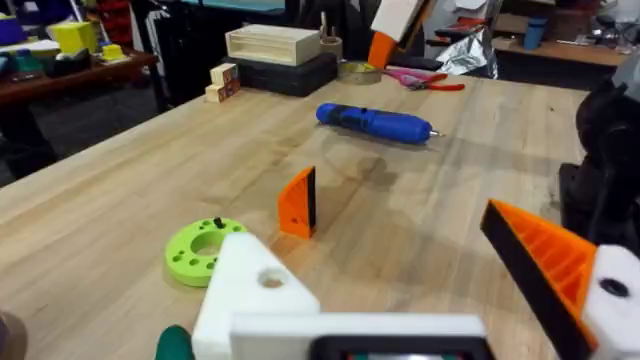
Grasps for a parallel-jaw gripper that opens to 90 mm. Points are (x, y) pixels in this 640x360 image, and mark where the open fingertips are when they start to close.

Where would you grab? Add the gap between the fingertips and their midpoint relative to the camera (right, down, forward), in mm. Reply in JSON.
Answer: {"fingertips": [[264, 189], [331, 199]], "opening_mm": 78, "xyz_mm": [-22, 12, 403]}

